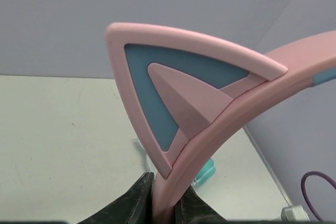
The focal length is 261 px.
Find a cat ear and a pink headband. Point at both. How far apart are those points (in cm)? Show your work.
Cat ear: pixel (173, 101), depth: about 8.5 cm
Pink headband: pixel (166, 207), depth: about 10.4 cm
Difference in the image plane: about 3.9 cm
Depth difference = 10.4 - 8.5 = 1.9 cm
Distance = sqrt(difference in the image plane^2 + depth difference^2) = sqrt(3.9^2 + 1.9^2) = 4.3 cm
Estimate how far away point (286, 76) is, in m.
0.077
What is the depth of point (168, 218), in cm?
10.6
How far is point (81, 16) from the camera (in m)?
0.625
